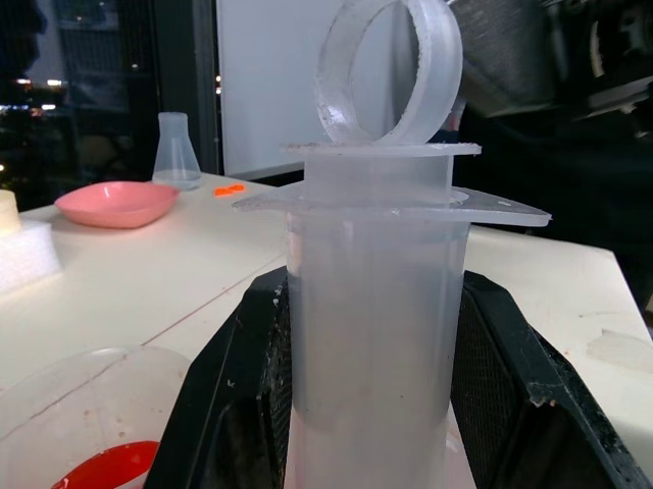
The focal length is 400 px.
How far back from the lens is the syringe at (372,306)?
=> ~0.073 meters
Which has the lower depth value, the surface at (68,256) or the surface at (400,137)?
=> the surface at (400,137)
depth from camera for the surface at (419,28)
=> ~0.065 meters
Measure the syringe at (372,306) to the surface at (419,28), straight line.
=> ~0.048 meters
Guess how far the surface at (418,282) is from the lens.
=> ~0.072 meters
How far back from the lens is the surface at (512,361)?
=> ~0.062 meters
